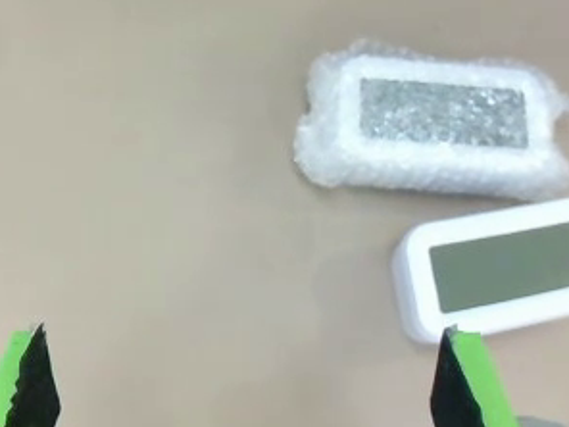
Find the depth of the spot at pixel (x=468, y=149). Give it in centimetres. 41.9 cm.
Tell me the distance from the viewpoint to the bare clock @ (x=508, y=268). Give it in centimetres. 40.7 cm.
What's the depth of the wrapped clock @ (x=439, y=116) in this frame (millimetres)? 422 mm.
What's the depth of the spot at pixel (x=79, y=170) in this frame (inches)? 17.8 in.
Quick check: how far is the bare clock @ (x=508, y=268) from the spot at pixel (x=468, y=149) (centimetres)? 7.7 cm.
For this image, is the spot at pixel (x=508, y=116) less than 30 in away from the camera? Yep.
